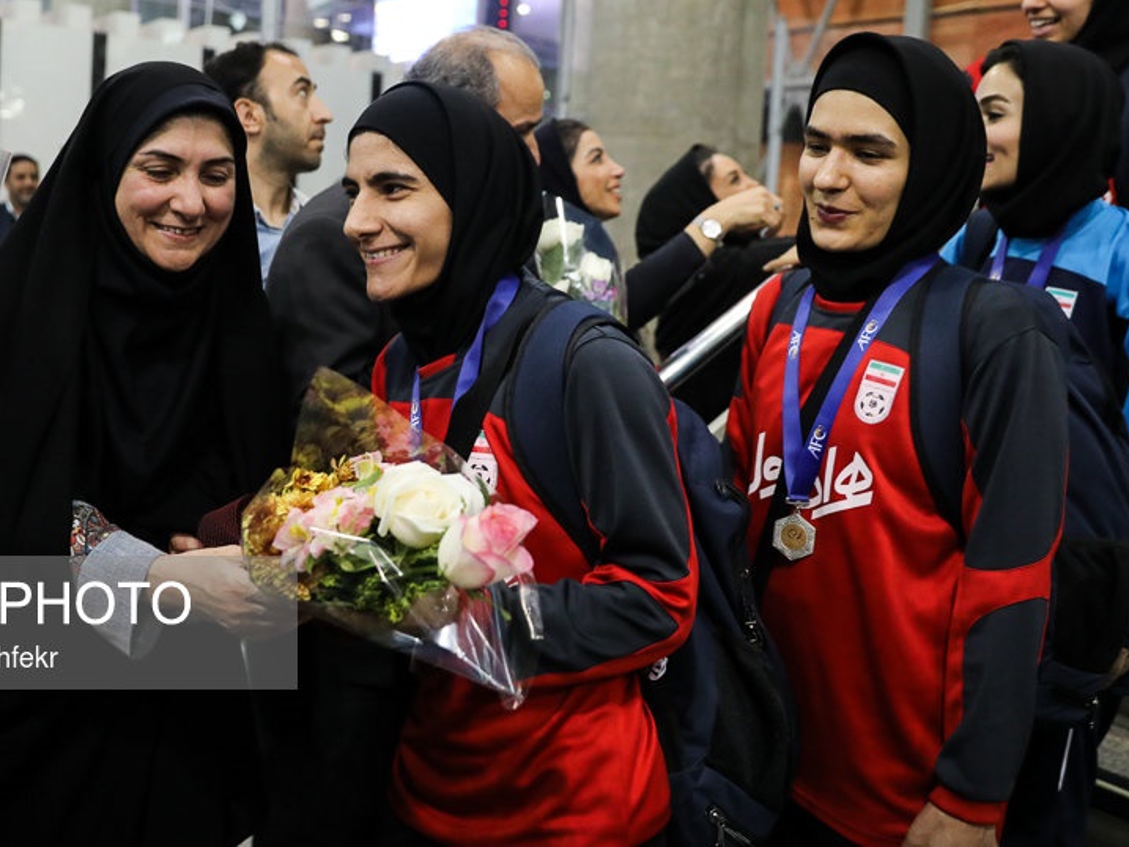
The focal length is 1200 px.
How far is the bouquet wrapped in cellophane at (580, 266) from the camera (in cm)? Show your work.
Opposite edges: (544, 192), (624, 323)
Physical span ≈ 34.4 cm
Apparent span = sqrt((624 - 544)^2 + (323 - 192)^2) = 153 px
Depth = focal length * physical span / apparent span = 1200 * 34.4 / 153 = 269.8 cm
